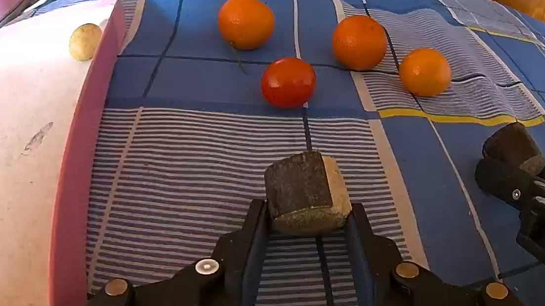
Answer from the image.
Scanning the photo from the right edge inward, does the red tomato at (287, 82) show up later than the small pale round fruit at (85, 42)?
[a] no
[b] yes
a
Someone faces the lens and wants the red tomato at (287, 82). Starting from the small pale round fruit at (85, 42), which way should they reach, their left or right?
[a] right
[b] left
b
